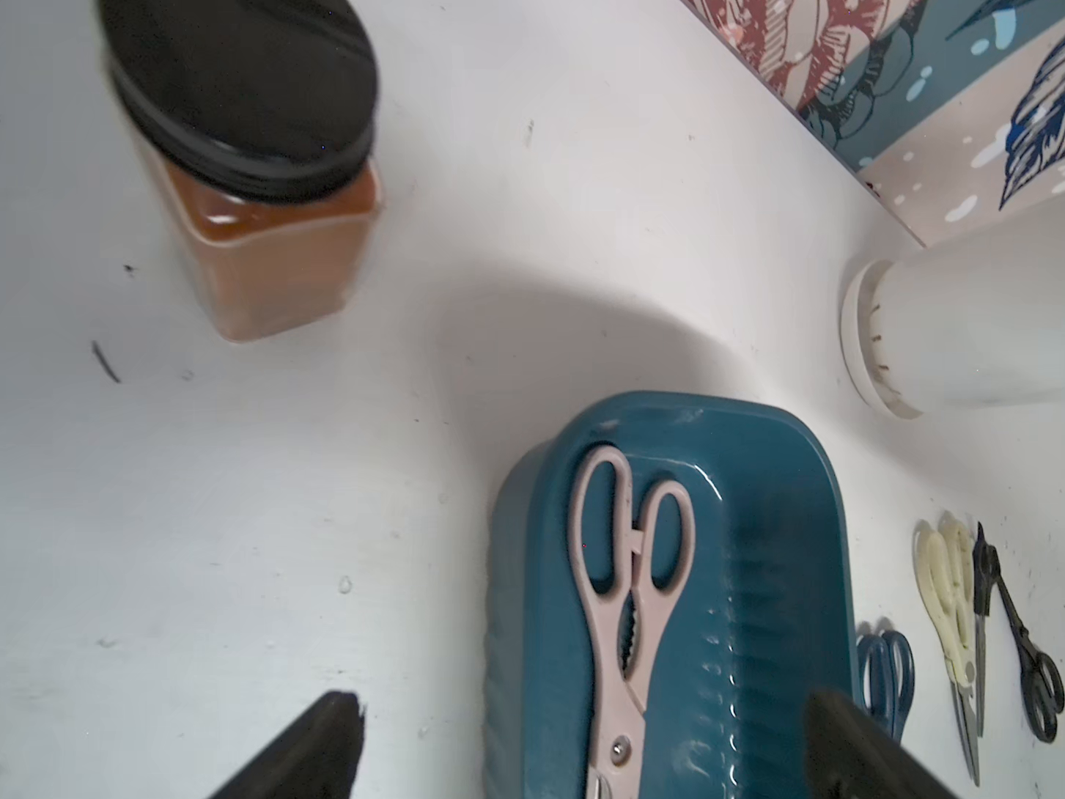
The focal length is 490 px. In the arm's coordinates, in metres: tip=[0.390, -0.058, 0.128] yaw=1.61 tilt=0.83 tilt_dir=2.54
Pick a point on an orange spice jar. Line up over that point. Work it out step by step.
Orange spice jar: pixel (242, 80)
Where the gripper would land: (420, 613)
Offset right in the picture ≈ -0.064 m
Offset up in the picture ≈ 0.105 m
Picture right, in the arm's axes = (cos(yaw), sin(yaw)) = (cos(1.61), sin(1.61)) = (-0.039, 0.999)
Picture up, in the arm's axes = (-sin(yaw), cos(yaw)) = (-0.999, -0.039)
Move = offset right · picture right + offset up · picture up = -0.064 · (-0.039, 0.999) + 0.105 · (-0.999, -0.039) = (-0.102, -0.068) m
New position = tip + move = (0.390, -0.058) + (-0.102, -0.068) = (0.288, -0.126) m
Distance to move = √((-0.102)² + (-0.068)²) = 0.123 m
Lined up already (within 0.02 m)? 0.123 ≥ 0.02, so no
